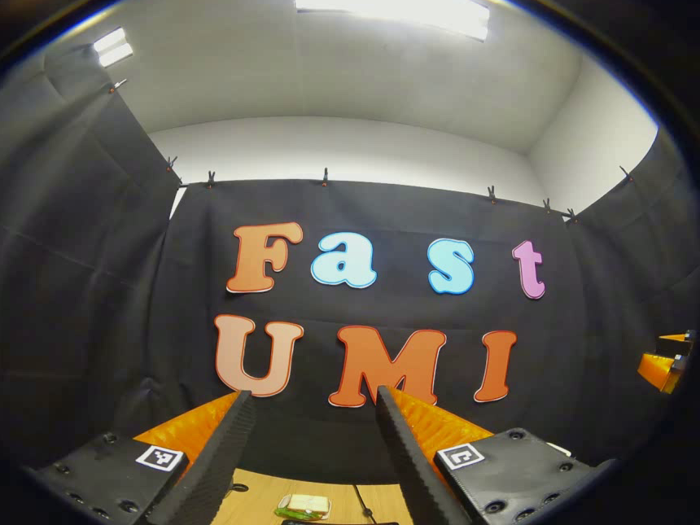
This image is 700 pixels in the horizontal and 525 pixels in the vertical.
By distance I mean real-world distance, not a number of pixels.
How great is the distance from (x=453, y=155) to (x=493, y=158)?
0.515 metres

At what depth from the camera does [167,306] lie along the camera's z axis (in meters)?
0.828

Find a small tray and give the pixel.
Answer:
[304,507]

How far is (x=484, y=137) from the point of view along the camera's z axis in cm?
239.4

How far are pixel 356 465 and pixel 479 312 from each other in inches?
29.92

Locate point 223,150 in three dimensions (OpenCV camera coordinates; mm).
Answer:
(-1124, -1219, 2012)

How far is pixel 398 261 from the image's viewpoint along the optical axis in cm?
96.2

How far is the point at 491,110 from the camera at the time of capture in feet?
6.541

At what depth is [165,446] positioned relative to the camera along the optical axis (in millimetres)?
58

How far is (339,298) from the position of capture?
891 mm

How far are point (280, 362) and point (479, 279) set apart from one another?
2.658 feet

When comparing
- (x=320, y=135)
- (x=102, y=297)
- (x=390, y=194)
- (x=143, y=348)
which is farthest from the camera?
(x=320, y=135)

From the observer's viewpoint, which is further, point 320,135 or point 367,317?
point 320,135

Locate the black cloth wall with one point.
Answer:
[57, 304]

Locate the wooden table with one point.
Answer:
[244, 515]

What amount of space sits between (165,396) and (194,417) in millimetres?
961

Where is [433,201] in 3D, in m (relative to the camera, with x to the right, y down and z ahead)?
(0.384, -0.311, 1.109)

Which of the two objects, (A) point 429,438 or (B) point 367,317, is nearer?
(A) point 429,438

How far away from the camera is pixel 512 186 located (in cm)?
203.2

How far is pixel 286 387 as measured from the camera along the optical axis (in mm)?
753
